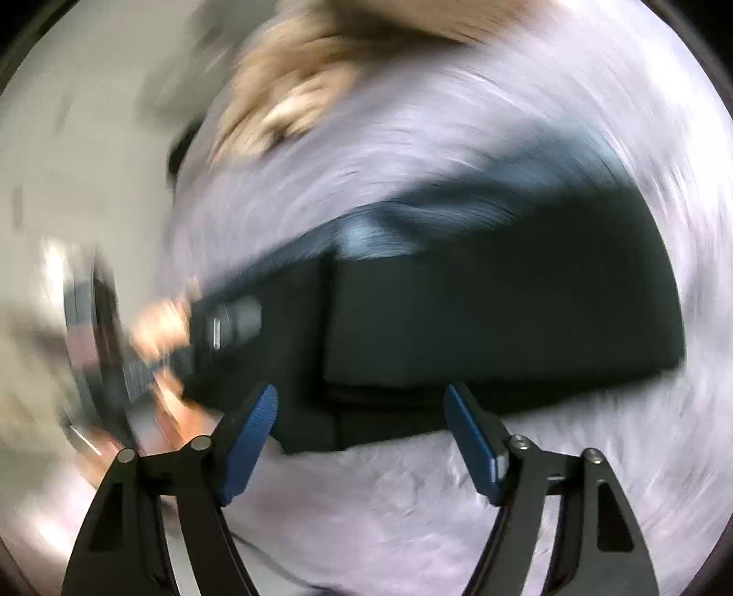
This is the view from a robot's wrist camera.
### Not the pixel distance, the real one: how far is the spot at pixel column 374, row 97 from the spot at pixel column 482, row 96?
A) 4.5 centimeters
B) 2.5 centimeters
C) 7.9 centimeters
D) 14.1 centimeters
D

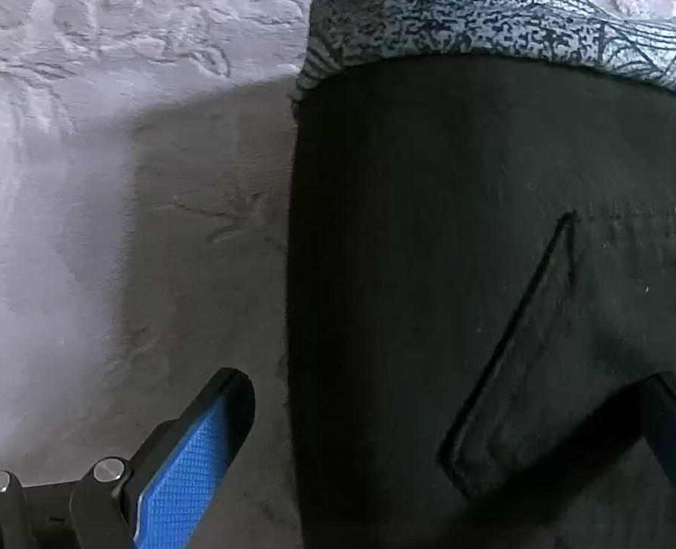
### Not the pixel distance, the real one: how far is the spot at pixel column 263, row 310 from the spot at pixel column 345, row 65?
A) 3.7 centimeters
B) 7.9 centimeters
B

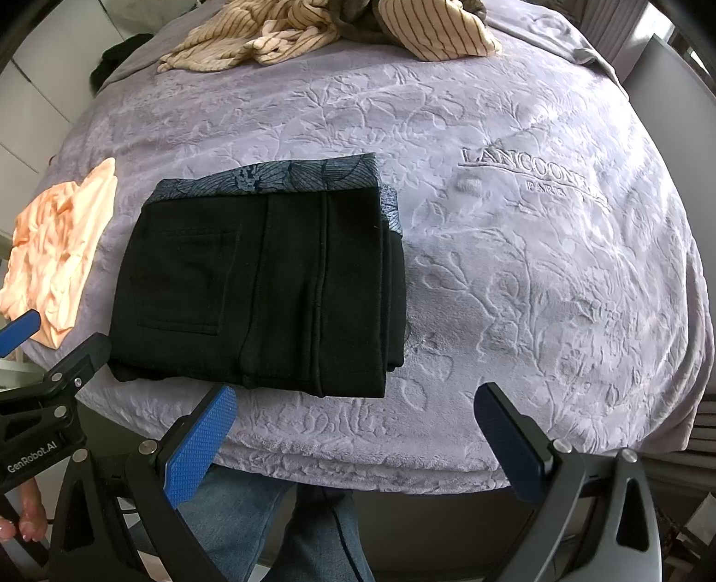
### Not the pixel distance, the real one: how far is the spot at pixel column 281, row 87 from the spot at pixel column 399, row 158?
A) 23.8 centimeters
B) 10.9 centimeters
A

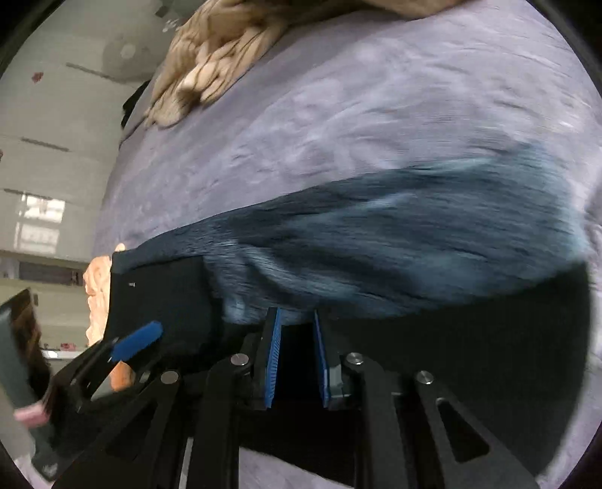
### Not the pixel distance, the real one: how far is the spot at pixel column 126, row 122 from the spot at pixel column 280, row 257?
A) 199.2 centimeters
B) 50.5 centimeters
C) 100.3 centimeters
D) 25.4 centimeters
A

